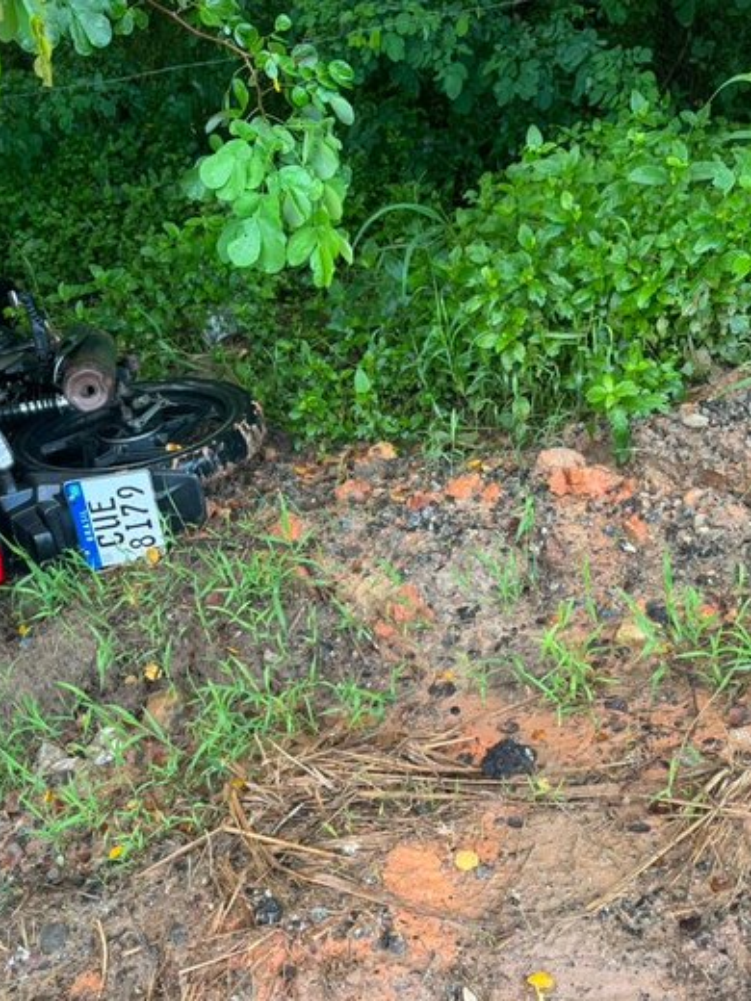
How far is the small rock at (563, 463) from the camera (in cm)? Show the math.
Opposite edges: (534, 465), (585, 458)
Actual span: about 12.0 cm
Span in pixels = sqrt((585 - 534)^2 + (465 - 458)^2) = 51 px
Focal length: about 1290 px
Distance from the camera = focal length * actual span / span in pixels = 1290 * 12.0 / 51 = 303.5 cm
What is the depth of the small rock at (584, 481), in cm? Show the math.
Opposite edges: (547, 487), (623, 478)
Actual span: about 17.4 cm
Span in pixels = sqrt((623 - 547)^2 + (487 - 478)^2) = 77 px
Distance from the camera = focal length * actual span / span in pixels = 1290 * 17.4 / 77 = 291.5 cm
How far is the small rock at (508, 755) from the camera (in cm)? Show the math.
Opposite edges: (480, 760), (536, 760)
Actual span: about 11.0 cm
Span in pixels = 536 - 480 = 56 px
Distance from the camera = focal length * actual span / span in pixels = 1290 * 11.0 / 56 = 253.4 cm
